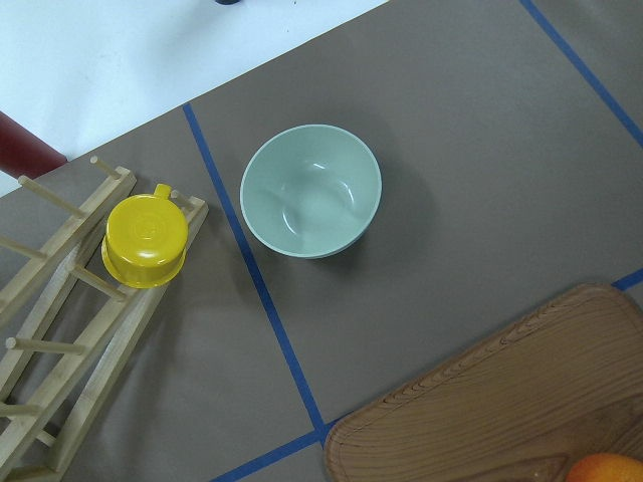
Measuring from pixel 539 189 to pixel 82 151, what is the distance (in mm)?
597

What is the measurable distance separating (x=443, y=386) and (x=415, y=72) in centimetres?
33.6

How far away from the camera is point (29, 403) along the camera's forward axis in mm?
386

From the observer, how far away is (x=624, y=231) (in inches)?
16.78

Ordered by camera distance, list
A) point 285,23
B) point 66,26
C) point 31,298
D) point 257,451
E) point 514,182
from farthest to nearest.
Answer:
point 66,26
point 285,23
point 31,298
point 514,182
point 257,451

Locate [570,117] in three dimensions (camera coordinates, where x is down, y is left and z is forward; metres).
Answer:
(-0.128, -0.251, 0.473)

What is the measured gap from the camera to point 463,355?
0.409m

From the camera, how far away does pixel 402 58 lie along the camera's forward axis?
53.1cm

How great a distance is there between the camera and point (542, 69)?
1.624 feet

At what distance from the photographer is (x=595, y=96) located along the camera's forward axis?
0.474m

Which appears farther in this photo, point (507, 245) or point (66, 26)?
point (66, 26)

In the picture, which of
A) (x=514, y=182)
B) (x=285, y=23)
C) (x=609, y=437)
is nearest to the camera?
(x=609, y=437)

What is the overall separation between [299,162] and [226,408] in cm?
24.9

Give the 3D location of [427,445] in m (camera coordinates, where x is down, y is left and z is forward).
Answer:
(0.168, -0.088, 0.390)

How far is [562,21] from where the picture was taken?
1.667 feet

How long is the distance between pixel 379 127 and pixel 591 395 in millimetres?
323

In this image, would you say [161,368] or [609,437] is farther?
[161,368]

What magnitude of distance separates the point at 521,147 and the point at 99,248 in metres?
0.459

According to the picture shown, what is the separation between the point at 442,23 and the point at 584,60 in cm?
15.7

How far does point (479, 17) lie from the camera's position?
0.529 meters

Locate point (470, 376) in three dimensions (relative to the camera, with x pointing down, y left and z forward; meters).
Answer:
(0.114, -0.128, 0.401)

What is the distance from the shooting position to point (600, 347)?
1.281 ft
